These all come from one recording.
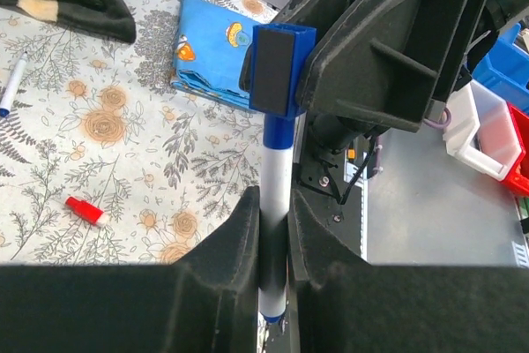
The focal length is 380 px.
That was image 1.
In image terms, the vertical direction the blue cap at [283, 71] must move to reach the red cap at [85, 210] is down.
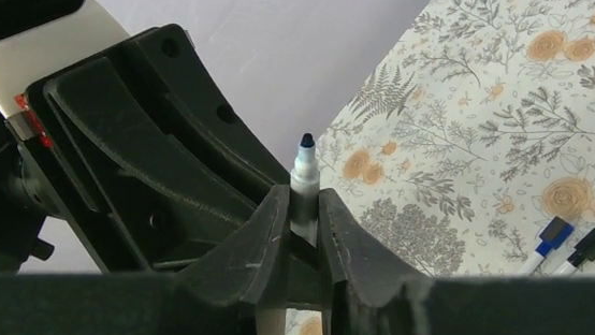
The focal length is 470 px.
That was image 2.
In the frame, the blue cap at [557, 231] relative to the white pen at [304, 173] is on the right.
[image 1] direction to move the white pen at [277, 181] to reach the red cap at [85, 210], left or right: left
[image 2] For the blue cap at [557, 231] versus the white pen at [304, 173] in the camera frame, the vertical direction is down.
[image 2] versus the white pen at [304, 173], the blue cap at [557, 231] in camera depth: farther
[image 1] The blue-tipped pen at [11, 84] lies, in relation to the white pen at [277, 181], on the left side of it in the image.
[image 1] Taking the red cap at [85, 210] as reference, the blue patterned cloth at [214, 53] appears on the right side in the photo.
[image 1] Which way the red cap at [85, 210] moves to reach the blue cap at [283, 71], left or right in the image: right.
